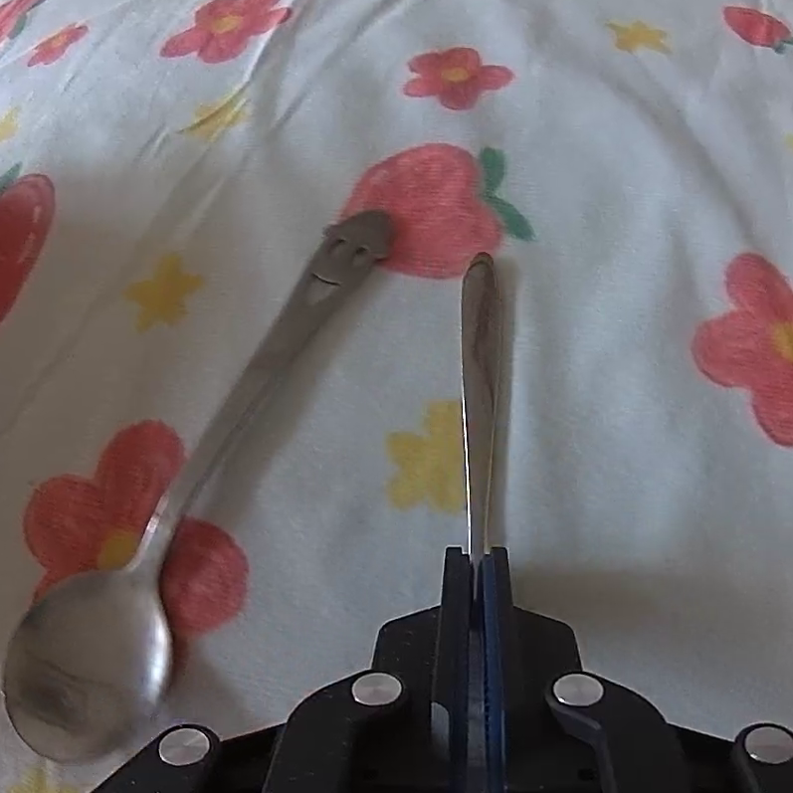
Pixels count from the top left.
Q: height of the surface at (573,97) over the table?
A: 0.0 centimeters
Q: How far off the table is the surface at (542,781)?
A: 5.7 centimeters
